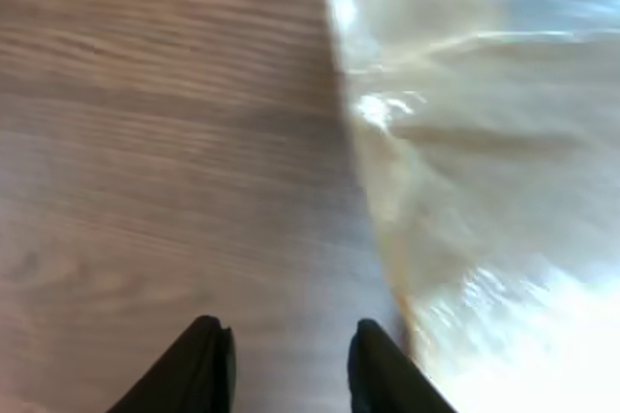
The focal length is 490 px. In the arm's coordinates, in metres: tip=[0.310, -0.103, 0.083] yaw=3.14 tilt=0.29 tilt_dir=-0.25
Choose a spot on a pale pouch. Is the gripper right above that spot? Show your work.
Pale pouch: pixel (557, 169)
Going straight down, the gripper lands at: (356, 173)
Error right in the picture ~ 0.065 m
Error up in the picture ~ 0.010 m
Picture right, in the arm's axes = (cos(yaw), sin(yaw)) = (cos(3.14), sin(3.14)) = (-1.000, 0.002)
Picture up, in the arm's axes = (-sin(yaw), cos(yaw)) = (-0.002, -1.000)
Move = error right * picture right + error up * picture up = 0.065 * (-1.000, 0.002) + 0.010 * (-0.002, -1.000) = (-0.065, -0.010) m
Target = tip + move = (0.310, -0.103) + (-0.065, -0.010) = (0.245, -0.113) m
Distance to move = sqrt((-0.065)**2 + (-0.010)**2) = 0.066 m
Lined up (within 0.02 m)? 0.066 >= 0.02, so no
